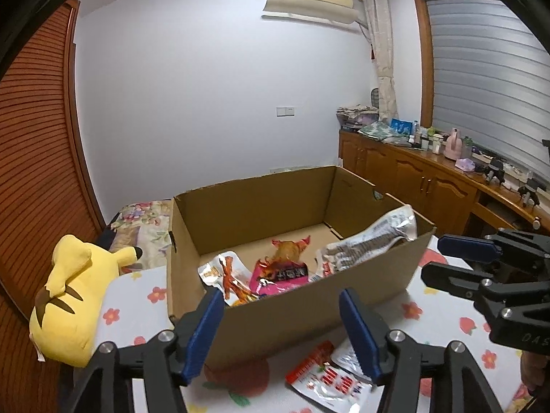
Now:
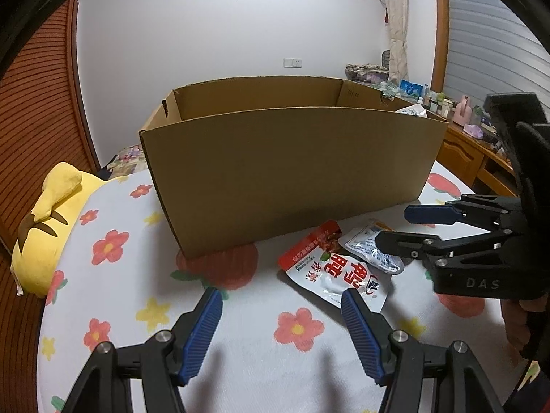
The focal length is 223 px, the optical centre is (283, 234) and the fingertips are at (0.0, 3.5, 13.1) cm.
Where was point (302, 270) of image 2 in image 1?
[303, 382]
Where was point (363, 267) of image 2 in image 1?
[350, 378]
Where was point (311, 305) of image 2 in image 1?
[311, 406]
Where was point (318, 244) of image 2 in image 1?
[315, 361]
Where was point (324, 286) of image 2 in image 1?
[321, 392]
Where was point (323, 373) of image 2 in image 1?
out of view
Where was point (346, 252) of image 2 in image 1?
[337, 366]
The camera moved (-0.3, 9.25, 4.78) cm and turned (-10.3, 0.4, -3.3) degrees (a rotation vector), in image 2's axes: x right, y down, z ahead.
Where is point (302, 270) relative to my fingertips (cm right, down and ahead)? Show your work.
In image 1: (303, 382)
Lens distortion: too large to triangulate
Estimated depth: about 18.0 cm
Right of the camera = (x - centre x) * depth / focal length = (302 - 283) * 18.0 / 223 = 1.5 cm
Down from the camera = (y - centre y) * depth / focal length = (270 - 234) * 18.0 / 223 = 2.9 cm
From the fingertips = (right, down, depth) - fingertips = (1.5, 2.9, 18.0) - (0.0, 3.5, 13.1) = (1.5, -0.6, 4.9) cm
If I closed now, would that point be between the fingertips? no
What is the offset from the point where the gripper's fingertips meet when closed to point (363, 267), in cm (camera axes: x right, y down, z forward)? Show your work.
In image 1: (350, 378)
Lens distortion: too large to triangulate
Estimated depth: about 16.9 cm
Right of the camera: about 6.4 cm
Down from the camera: about 2.7 cm
From the fingertips = (right, down, depth) - fingertips = (6.4, 2.7, 16.9) - (0.0, 3.5, 13.1) = (6.4, -0.8, 3.8) cm
If I closed now, would that point be between the fingertips? no
